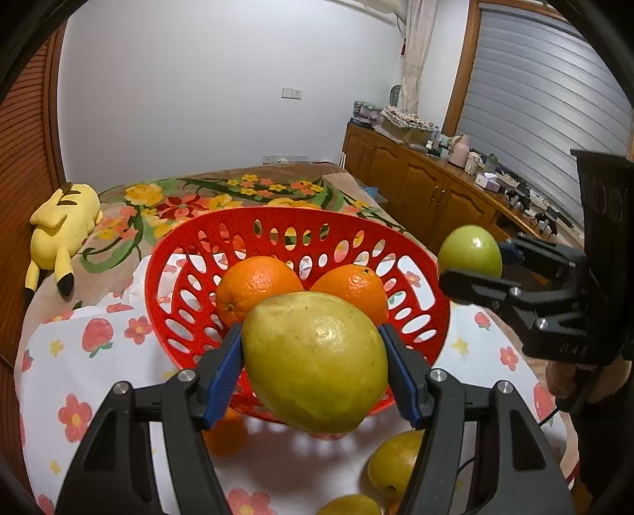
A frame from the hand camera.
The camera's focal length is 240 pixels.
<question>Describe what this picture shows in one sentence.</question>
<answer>A black gripper with blue pads holds a yellow-green fruit in front of a red basket with oranges in it, while another gripper on the right holds a green fruit.</answer>
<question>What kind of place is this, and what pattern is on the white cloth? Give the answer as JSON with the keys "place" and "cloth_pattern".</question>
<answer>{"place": "indoor room", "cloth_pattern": "flowers and strawberries"}</answer>
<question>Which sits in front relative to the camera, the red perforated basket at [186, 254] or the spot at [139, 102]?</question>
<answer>The red perforated basket at [186, 254] is nearer the lens.</answer>
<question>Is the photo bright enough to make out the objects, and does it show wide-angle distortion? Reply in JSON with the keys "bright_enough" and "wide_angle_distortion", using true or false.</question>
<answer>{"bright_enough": true, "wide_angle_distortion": true}</answer>
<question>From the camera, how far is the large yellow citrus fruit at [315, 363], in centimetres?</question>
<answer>That's 8.2 cm.</answer>
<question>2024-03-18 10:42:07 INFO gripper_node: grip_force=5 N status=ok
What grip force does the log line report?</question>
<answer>The log line reports a grip force of 5 N.</answer>
